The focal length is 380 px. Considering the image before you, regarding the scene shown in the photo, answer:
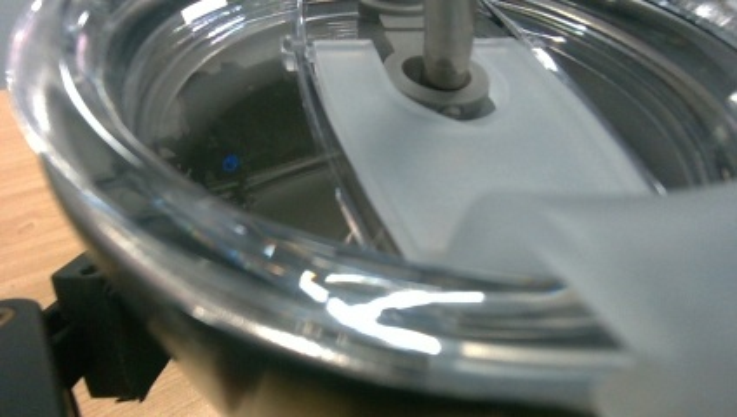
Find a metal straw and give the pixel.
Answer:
(447, 35)

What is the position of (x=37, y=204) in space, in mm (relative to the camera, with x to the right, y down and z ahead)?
(-222, -3, 251)

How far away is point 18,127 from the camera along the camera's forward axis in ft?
1.007

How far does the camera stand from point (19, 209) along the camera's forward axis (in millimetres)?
247

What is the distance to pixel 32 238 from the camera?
0.231m

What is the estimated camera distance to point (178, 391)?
0.576ft

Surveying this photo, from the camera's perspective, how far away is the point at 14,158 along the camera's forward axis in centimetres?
28.1

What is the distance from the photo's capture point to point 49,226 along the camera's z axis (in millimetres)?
238

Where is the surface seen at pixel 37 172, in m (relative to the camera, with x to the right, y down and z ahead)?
(-0.241, -0.026, 0.272)

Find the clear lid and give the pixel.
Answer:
[487,165]

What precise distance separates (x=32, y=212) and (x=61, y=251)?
0.151ft

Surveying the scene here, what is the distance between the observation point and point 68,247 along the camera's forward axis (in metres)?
0.228

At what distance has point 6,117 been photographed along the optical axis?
0.316 metres
